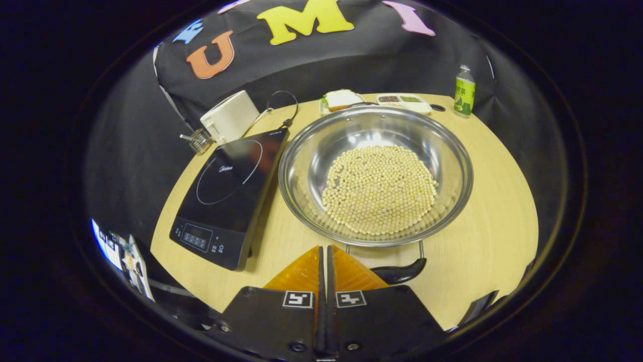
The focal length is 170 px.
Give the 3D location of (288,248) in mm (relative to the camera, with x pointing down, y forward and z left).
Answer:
(111, 228, 53)

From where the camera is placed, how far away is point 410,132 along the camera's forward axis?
260 millimetres

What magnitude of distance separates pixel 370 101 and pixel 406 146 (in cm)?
30.3

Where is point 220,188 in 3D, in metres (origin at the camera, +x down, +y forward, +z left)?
(0.009, 0.280, 0.205)

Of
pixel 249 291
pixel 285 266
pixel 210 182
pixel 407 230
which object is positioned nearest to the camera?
pixel 249 291

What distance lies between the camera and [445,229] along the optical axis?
0.17 meters

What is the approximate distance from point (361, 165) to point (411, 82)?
2.036ft

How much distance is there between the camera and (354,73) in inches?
20.45

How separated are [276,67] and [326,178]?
647mm

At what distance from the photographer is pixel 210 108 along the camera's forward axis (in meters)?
0.62

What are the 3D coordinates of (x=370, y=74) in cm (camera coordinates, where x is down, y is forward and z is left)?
(-52.8, 51.4, -20.5)

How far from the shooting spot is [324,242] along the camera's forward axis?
0.22 metres

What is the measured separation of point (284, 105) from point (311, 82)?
18.8cm

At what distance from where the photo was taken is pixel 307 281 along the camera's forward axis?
8.6cm

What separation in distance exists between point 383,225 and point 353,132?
0.674 ft

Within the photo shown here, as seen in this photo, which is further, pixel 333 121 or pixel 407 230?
pixel 333 121

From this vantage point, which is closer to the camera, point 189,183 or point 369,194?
point 369,194

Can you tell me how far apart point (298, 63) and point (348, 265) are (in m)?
0.77

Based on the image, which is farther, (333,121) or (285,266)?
(333,121)

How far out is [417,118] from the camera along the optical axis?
239 mm

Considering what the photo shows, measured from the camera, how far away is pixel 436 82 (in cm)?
45.2

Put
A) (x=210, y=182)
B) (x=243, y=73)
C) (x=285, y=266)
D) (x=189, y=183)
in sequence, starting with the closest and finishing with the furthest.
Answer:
(x=285, y=266) → (x=210, y=182) → (x=189, y=183) → (x=243, y=73)

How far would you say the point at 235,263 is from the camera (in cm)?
17.2
